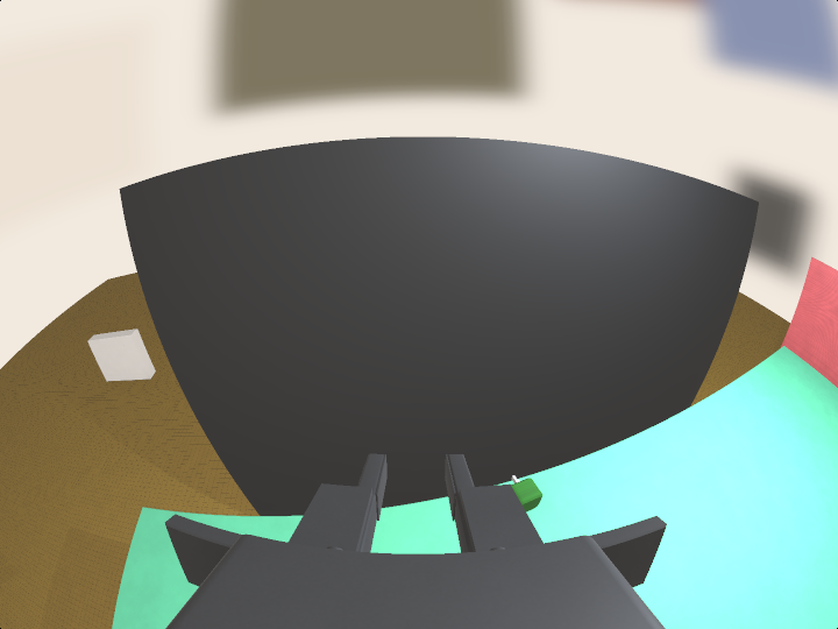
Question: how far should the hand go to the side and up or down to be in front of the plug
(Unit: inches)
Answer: 6.2 inches right and 7.4 inches down in the tool frame.

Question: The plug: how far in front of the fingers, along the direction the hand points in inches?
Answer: That'd be 10.6 inches.

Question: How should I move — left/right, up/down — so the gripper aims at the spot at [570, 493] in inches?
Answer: Shift it 9.7 inches right and 8.6 inches down.

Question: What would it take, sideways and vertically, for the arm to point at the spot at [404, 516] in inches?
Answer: The move is 0.7 inches left and 9.0 inches down.

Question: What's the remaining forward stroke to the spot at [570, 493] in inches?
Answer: 11.7 inches along the approach axis.

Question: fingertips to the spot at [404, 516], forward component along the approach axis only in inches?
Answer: Estimated 11.3 inches.

